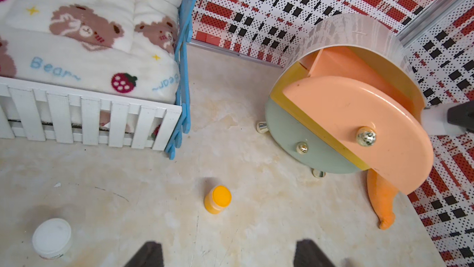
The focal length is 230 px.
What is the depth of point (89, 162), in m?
0.32
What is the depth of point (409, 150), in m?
0.28
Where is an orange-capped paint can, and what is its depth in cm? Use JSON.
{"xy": [220, 196], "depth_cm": 34.4}
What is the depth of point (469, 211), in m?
0.56
